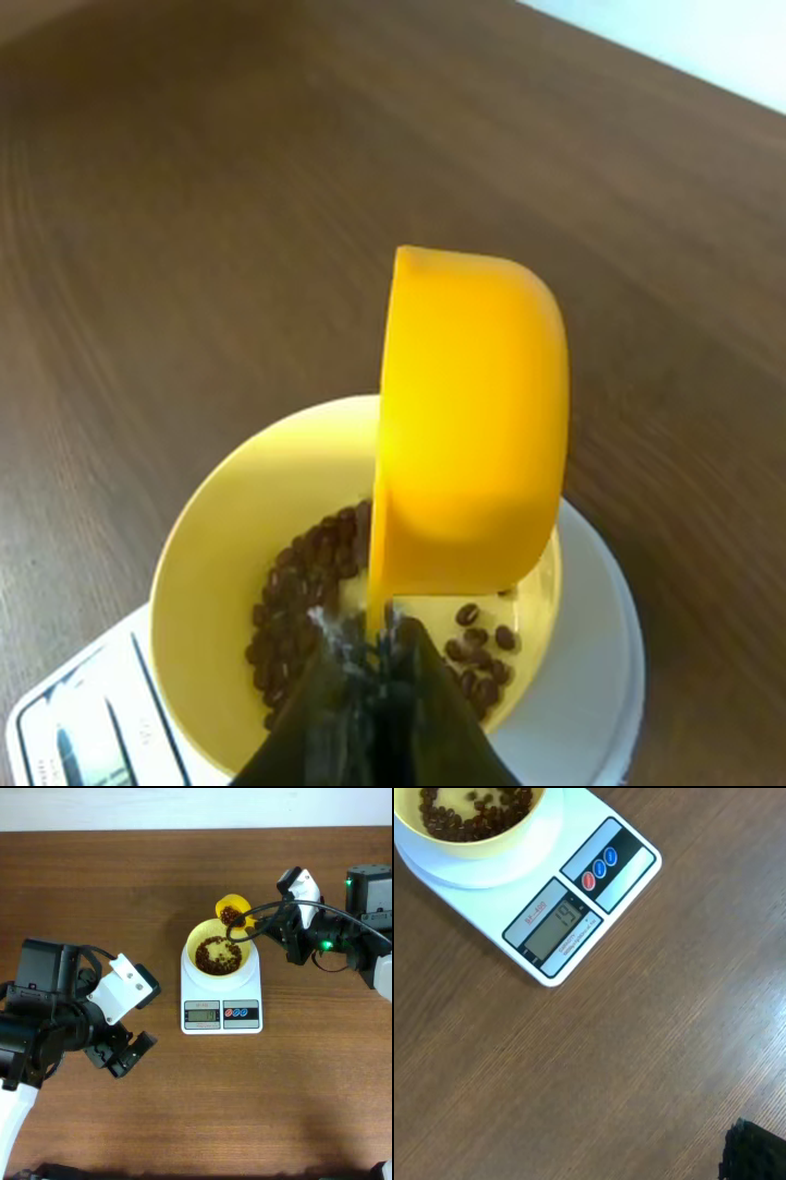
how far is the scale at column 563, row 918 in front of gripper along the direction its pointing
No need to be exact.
~247 millimetres
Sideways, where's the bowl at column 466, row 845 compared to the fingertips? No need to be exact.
Left by 57 millimetres
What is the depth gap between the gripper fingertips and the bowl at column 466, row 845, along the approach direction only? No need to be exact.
~211 millimetres
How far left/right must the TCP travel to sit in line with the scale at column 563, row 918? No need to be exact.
Right by 10 millimetres
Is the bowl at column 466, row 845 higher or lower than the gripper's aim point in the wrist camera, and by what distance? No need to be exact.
Up by 51 millimetres
